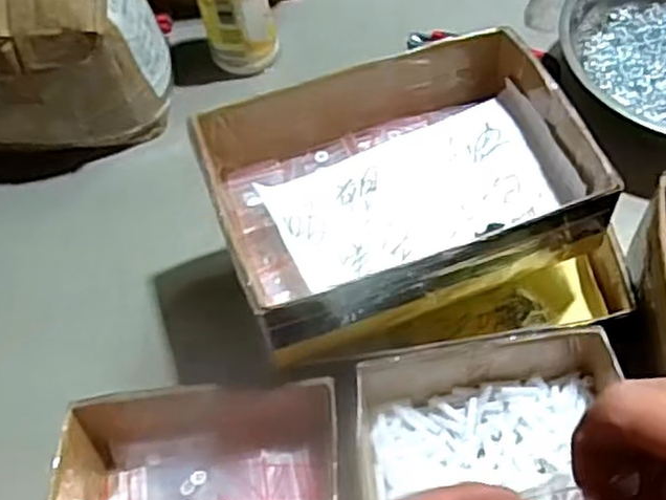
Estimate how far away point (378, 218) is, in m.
0.514
